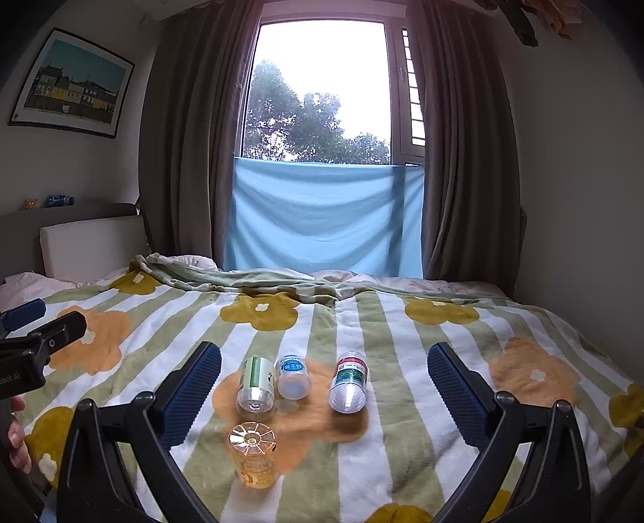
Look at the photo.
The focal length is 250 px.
Roughly how far is the blue-labelled bottle @ (x=293, y=376) from the spot at (x=375, y=325) in the actual scene? Reply in plain English. (Use 'NOT_FOUND' if it's out of view.)
=> Best guess: 0.300 m.
Estimate the distance between the camera and the spot at (x=477, y=168). Reply in plain English.
=> Estimated at 0.960 m.
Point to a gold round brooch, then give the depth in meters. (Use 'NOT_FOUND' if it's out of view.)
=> NOT_FOUND
Can the camera see the red-and-green bottle right now? Write 1 for yes and 0 for no.
=> 1
For the spot at (x=148, y=198) and the spot at (x=362, y=424), whose distance to the camera is larger? Reply in plain English.
=> The spot at (x=148, y=198).
Let me know the depth of the green-labelled bottle @ (x=256, y=384). Reply in plain English. (Use 'NOT_FOUND' if it's out of view.)
=> I'd say 0.353 m.
